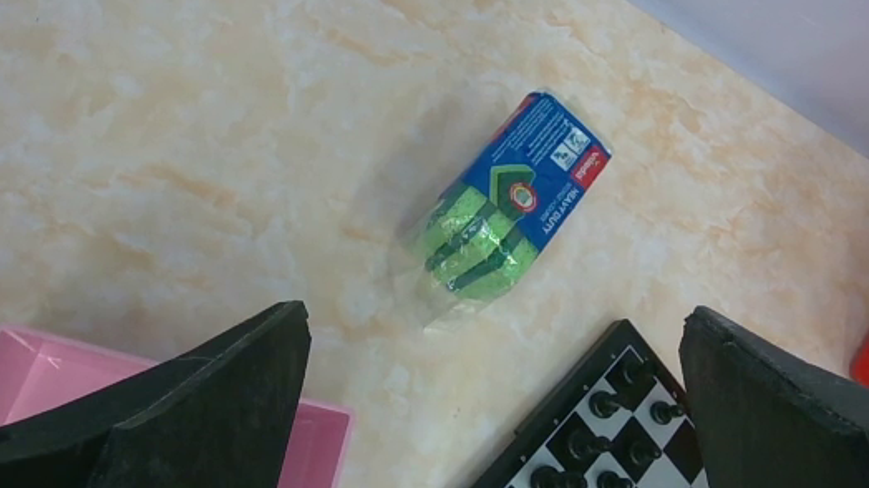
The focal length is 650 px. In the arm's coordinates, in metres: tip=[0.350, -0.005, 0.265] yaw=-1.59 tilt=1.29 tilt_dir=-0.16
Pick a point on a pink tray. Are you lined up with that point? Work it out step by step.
Pink tray: pixel (33, 372)
Where the gripper would land if it went straight down: (328, 412)
Gap right in the picture ≈ -0.130 m
Gap up in the picture ≈ 0.017 m
Picture right, in the arm's axes = (cos(yaw), sin(yaw)) = (cos(-1.59), sin(-1.59)) = (-0.019, -1.000)
Picture up, in the arm's axes = (-sin(yaw), cos(yaw)) = (1.000, -0.019)
Move = gap right × picture right + gap up × picture up = -0.130 × (-0.019, -1.000) + 0.017 × (1.000, -0.019) = (0.019, 0.130) m
Goal = tip + move = (0.350, -0.005) + (0.019, 0.130) = (0.369, 0.125) m
Distance to move = √(0.019² + 0.130²) = 0.131 m
Lined up (within 0.02 m)? 0.131 ≥ 0.02, so no
